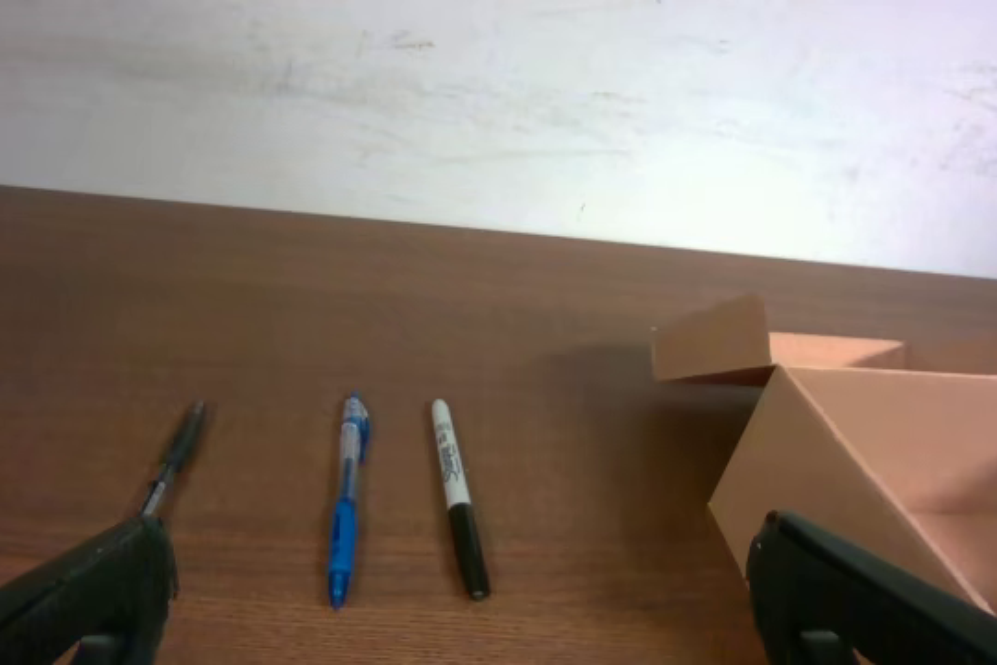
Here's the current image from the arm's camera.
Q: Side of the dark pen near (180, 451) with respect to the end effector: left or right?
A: left
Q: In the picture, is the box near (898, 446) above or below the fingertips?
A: above
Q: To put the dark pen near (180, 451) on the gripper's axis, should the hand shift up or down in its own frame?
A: down
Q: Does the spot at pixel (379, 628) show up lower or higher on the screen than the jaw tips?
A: lower
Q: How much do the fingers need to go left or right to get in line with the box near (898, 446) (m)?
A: 0.230 m right
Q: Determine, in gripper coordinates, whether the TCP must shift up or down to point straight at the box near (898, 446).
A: down
